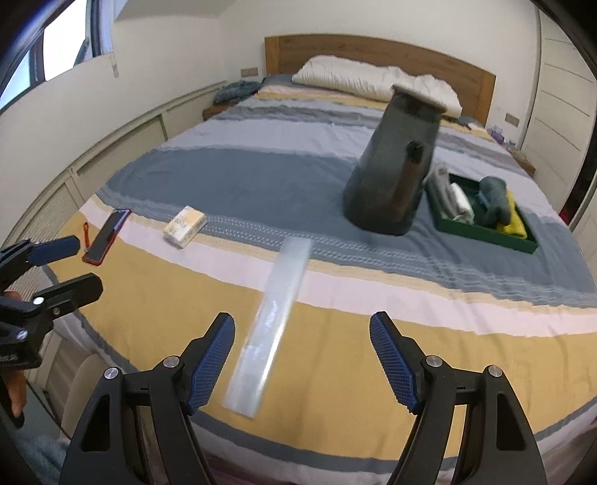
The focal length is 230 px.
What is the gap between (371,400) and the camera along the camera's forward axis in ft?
0.831

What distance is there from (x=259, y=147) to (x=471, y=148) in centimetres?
95.5

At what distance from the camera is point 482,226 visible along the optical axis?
0.439m

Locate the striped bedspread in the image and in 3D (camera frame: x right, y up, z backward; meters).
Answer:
(261,179), at (-0.105, 0.193, -0.563)

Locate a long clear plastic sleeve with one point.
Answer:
(272, 324)

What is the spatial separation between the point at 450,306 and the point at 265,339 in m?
0.306

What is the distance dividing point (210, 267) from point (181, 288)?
66mm

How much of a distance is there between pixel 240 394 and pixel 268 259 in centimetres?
22.7

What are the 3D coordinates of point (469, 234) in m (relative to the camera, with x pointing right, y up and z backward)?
(0.376, 0.048, -0.423)

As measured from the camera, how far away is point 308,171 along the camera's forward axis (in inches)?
22.87

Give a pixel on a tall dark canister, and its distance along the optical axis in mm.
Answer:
(392,164), 348 mm

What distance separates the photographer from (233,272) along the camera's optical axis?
0.388m

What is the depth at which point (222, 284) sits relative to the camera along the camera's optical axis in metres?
0.373

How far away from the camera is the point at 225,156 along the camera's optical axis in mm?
658

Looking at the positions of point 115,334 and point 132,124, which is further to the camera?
point 132,124

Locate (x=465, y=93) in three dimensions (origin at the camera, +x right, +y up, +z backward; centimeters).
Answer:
(126.7, 125.7, -111.2)

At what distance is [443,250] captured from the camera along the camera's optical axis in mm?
406

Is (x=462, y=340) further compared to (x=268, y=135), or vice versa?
(x=268, y=135)

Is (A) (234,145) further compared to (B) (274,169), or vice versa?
(A) (234,145)

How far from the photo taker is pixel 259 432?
0.229 meters

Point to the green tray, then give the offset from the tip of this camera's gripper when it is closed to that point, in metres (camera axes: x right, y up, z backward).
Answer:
(489,232), offset (0.431, 0.088, -0.277)
